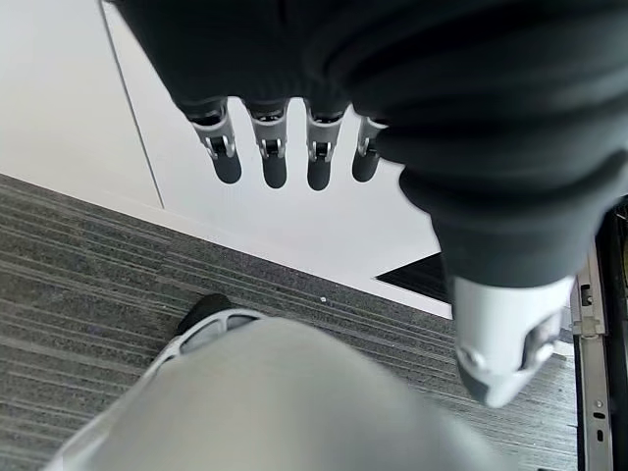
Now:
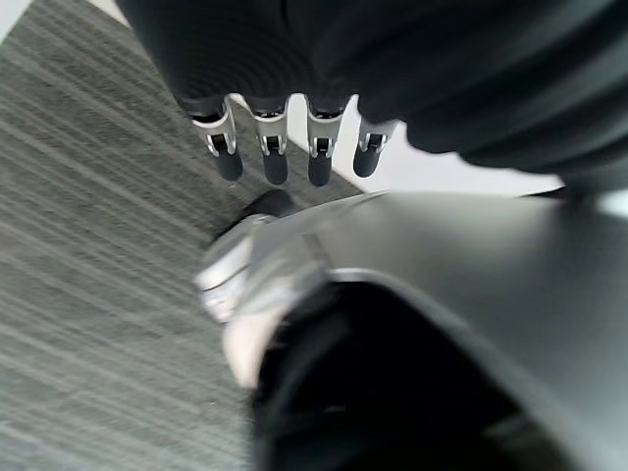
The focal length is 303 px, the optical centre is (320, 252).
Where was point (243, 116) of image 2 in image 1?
[163, 235]
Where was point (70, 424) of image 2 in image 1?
out of view
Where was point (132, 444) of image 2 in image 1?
out of view
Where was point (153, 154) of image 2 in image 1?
[69, 298]
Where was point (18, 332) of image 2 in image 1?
out of view
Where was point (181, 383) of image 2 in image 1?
out of view
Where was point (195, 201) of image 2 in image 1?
[125, 335]
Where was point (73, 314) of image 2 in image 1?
out of view
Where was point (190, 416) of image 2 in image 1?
out of view
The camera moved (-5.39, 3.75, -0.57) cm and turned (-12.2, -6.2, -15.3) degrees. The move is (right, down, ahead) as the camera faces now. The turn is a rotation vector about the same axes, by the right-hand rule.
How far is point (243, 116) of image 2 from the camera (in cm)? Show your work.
Match in image 1: (163, 235)
Lens distortion: small
With the camera's turn undone = (163, 235) rotated by (12.2, 6.2, 15.3) degrees = (214, 134)
Shift in x = 214 − 243 = -29 px
Pixels from centre = 214 − 320 = -106 px
Depth = (focal length × move right − pixels from centre × move ahead) / shift = (303 × (-5.39) − (-106) × (-0.57)) / (-29) = (-1633.17 − 60.42) / (-29) = -1693.59 / (-29) = 58.4 cm
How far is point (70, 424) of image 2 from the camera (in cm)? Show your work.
Match in image 1: out of view, so can't triangulate
Estimated depth ≈ 54.2 cm
